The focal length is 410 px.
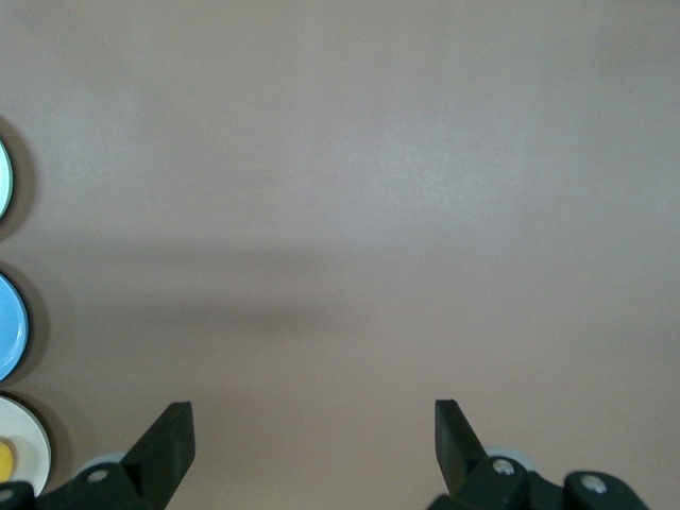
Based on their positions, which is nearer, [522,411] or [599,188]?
[599,188]

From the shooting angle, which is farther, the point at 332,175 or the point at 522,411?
the point at 522,411

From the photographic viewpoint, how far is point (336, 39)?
54.1 cm

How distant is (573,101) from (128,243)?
25.31 inches

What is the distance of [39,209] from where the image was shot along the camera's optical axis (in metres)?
0.572

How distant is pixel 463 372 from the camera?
1.962ft

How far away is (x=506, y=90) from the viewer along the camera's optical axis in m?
0.547

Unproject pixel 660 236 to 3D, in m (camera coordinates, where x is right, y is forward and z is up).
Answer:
(0.446, 0.571, 0.028)

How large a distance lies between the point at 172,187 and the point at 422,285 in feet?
1.227

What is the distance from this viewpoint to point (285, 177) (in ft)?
1.854

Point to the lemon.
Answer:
[5, 462]

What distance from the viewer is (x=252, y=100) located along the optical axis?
1.811ft

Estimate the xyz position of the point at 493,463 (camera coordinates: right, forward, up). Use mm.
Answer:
(39, 107, -54)

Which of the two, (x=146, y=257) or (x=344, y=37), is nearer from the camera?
(x=344, y=37)

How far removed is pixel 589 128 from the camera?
0.553 metres

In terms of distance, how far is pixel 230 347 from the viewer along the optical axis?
1.952 ft

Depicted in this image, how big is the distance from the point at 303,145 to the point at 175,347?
1.127 feet

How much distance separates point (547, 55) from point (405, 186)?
0.254 metres
